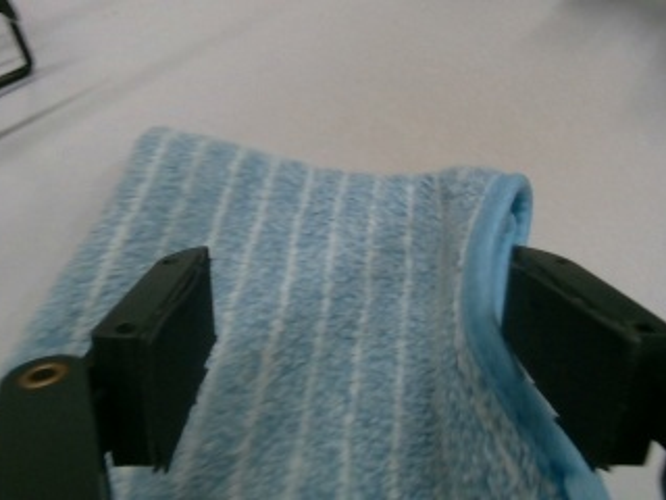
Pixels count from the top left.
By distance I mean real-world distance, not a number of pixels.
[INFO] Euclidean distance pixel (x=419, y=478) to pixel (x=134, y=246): 10.3 centimeters.
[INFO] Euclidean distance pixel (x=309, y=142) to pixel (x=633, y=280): 15.2 centimeters.
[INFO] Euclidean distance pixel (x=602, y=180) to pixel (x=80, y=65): 26.0 centimeters.
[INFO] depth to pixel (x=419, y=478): 10.3 centimeters.
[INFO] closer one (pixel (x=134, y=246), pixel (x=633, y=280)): Pixel (x=134, y=246).
